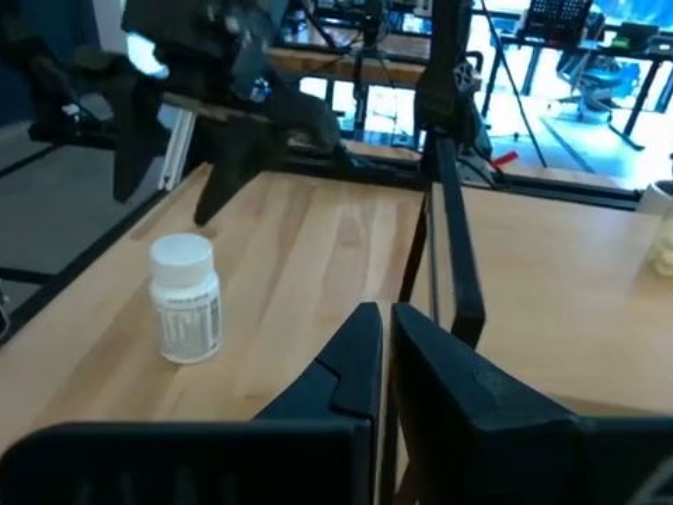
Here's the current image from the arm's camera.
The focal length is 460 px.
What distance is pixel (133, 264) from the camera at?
46.4 centimetres.
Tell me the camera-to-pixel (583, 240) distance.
27.9 centimetres.
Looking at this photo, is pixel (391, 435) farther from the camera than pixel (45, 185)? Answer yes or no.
No.
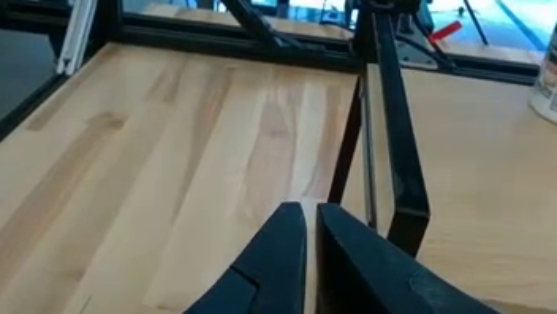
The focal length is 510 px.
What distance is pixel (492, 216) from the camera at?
21.3 centimetres.
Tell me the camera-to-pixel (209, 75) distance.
64.1 centimetres.
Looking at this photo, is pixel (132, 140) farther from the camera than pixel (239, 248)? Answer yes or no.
Yes.
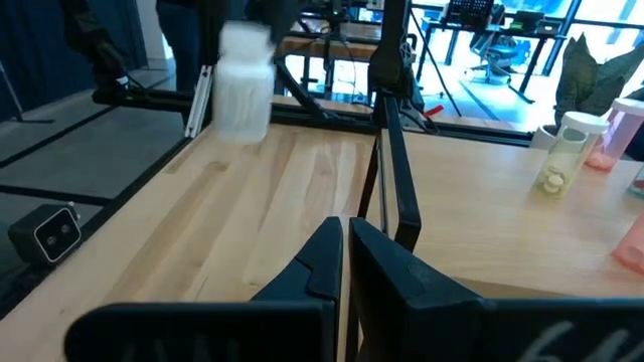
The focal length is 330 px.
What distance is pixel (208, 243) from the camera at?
37.9 centimetres.
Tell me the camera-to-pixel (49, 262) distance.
32.0 centimetres.
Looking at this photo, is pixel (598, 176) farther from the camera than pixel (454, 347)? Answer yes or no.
Yes.
